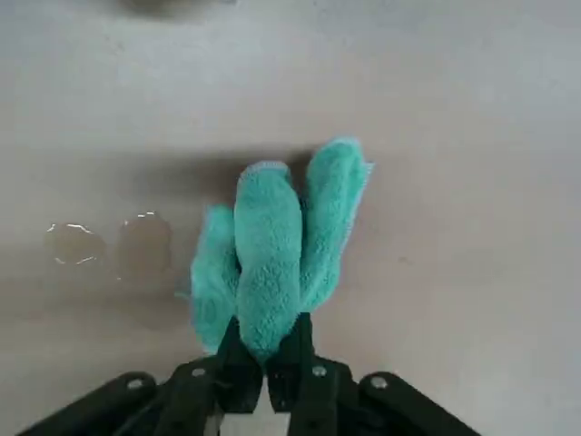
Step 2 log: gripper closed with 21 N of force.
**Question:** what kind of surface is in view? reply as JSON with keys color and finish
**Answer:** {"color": "beige-grey", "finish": "smooth"}

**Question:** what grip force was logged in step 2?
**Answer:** 21 N

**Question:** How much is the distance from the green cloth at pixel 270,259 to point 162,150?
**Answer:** 14.0 cm

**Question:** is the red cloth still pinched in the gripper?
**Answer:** The cloth in the gripper is teal green, not red.

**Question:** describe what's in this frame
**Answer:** A black gripper holds a bunched-up teal cloth over a smooth pale surface, with a couple of small puddles of liquid off to the left.

